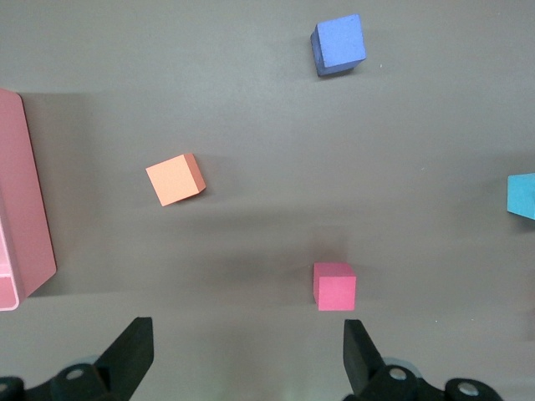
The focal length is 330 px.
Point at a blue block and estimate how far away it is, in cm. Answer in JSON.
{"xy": [521, 185], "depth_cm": 52.0}
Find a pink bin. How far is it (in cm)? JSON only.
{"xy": [27, 255], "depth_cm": 48.5}
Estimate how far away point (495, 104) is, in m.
0.516
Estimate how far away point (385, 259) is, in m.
0.568
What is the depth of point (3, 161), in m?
0.449
